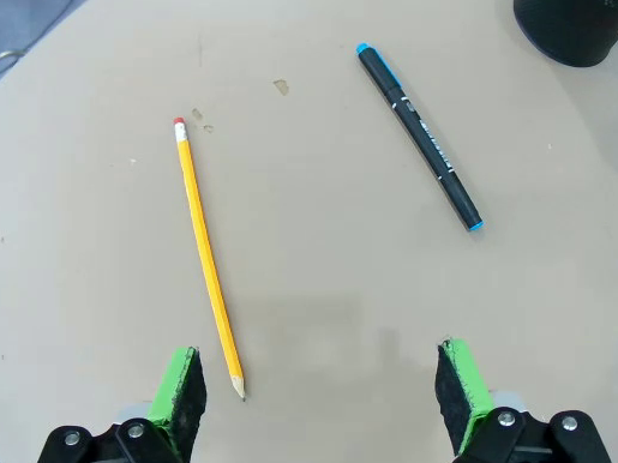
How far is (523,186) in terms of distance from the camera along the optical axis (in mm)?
239

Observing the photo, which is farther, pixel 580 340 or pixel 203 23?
pixel 203 23

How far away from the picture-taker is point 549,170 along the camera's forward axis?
237 mm

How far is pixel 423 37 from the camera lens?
258mm

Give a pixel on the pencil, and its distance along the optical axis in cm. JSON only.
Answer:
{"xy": [208, 277], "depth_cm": 25.3}

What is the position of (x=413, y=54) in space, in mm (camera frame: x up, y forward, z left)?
(113, 258, -67)

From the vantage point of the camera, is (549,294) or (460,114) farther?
(460,114)

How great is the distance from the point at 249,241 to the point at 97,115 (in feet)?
0.495

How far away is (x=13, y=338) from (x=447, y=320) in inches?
12.23

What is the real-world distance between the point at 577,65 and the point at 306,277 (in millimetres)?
231

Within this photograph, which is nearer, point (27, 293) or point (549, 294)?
point (549, 294)

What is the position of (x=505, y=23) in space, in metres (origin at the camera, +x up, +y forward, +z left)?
(0.142, 0.252, -0.134)

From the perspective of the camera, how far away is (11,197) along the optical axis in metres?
0.288

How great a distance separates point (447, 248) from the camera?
0.241 m

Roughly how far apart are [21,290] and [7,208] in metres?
0.068

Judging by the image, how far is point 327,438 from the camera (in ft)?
0.778

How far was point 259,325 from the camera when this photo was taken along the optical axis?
0.251 metres

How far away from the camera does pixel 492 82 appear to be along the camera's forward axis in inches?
9.80
